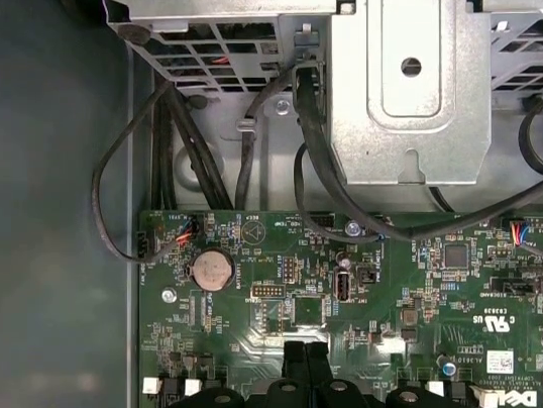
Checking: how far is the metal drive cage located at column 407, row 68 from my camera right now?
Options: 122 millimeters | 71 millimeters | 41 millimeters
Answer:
122 millimeters
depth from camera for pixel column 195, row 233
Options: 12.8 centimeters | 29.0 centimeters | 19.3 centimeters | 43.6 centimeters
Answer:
19.3 centimeters
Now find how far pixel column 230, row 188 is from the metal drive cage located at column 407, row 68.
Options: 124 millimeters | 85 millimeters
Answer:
124 millimeters
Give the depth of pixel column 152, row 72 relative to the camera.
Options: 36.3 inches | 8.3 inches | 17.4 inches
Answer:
8.3 inches
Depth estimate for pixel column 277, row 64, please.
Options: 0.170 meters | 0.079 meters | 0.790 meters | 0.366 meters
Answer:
0.170 meters
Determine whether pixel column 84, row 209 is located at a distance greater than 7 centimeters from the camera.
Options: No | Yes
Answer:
Yes
